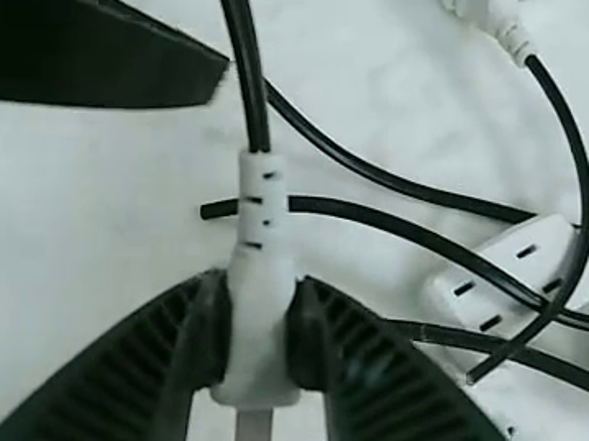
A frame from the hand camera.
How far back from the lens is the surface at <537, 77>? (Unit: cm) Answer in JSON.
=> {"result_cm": 23.6}
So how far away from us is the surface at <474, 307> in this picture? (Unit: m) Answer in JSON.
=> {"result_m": 0.204}
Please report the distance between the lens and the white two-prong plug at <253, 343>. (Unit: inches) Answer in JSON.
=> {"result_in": 5.1}
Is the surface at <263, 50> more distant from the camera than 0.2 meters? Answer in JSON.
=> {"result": true}
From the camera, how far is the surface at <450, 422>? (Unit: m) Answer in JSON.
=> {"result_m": 0.096}
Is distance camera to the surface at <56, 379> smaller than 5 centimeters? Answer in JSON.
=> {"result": false}
